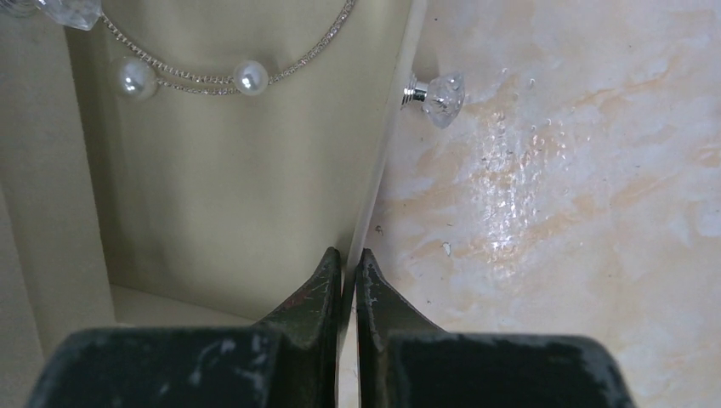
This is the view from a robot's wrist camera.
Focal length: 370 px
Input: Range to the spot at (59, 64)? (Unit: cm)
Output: 13.9 centimetres
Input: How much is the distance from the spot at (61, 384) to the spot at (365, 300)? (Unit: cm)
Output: 6.7 centimetres
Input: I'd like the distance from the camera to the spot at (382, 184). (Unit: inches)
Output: 6.0 inches
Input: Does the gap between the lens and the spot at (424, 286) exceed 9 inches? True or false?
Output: false
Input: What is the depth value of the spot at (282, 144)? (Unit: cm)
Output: 14.7 centimetres
